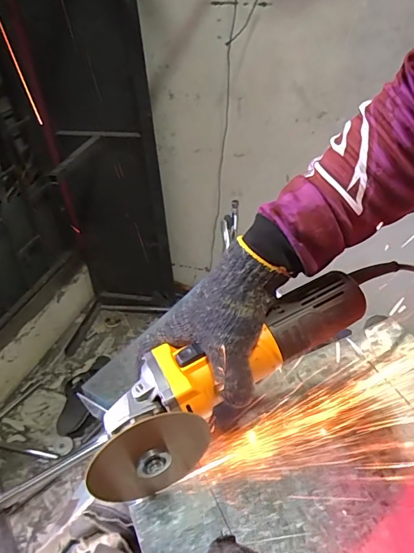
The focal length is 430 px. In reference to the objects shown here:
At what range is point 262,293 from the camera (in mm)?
365

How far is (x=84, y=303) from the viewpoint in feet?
5.787

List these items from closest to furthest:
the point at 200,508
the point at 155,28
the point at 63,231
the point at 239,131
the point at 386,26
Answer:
the point at 200,508 < the point at 386,26 < the point at 155,28 < the point at 239,131 < the point at 63,231

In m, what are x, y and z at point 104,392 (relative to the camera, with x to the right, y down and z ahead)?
(-0.185, 0.207, 0.764)

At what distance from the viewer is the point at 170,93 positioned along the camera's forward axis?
4.283 feet

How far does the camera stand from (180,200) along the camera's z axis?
1569 mm

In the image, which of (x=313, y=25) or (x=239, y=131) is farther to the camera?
(x=239, y=131)

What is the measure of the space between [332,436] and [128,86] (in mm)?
1258

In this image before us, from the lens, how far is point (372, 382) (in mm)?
457

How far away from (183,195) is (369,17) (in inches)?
31.02

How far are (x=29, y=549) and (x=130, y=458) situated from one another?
0.995m

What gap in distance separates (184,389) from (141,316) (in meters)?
1.418

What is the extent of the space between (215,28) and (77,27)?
374mm

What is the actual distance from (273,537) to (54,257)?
1.483 m

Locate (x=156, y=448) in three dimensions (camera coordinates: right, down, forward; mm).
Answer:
(-40, 136, 338)

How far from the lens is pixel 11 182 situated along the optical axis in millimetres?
1470

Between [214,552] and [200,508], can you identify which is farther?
[200,508]

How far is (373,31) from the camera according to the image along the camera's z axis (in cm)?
102.0

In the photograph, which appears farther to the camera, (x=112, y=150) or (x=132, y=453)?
(x=112, y=150)

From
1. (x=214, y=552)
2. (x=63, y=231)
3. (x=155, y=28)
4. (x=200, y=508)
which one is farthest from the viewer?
(x=63, y=231)

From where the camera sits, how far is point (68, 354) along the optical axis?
62.40 inches

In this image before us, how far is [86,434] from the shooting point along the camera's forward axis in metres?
1.302

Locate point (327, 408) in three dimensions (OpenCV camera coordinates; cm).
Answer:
(12.3, 13.4, 43.4)
